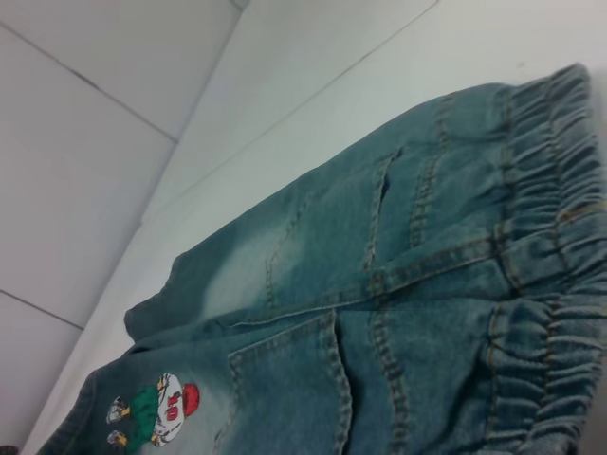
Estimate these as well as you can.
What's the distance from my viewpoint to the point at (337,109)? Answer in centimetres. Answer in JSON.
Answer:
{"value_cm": 54.9}
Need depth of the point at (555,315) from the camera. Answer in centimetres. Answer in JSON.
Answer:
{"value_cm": 23.3}
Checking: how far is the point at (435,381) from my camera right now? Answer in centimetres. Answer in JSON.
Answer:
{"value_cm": 26.2}
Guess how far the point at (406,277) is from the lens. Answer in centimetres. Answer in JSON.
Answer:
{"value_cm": 29.8}
